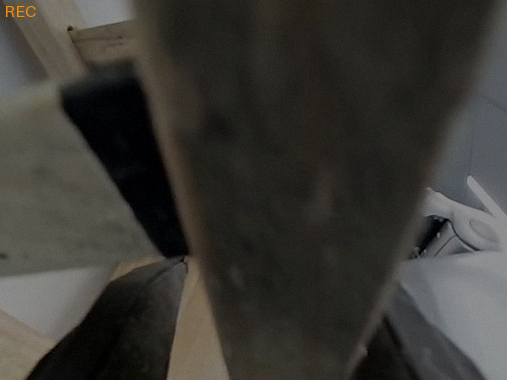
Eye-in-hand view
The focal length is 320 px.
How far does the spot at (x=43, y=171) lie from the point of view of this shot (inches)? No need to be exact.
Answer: 2
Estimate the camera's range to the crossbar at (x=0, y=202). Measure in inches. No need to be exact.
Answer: 2
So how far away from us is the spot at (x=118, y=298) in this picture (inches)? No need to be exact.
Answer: 3
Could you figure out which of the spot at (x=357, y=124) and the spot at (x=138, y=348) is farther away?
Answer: spot at (x=138, y=348)
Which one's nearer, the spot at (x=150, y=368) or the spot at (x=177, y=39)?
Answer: spot at (x=177, y=39)
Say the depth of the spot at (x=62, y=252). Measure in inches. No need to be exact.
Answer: 2
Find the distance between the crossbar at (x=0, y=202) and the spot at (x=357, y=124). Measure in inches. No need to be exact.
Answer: 2
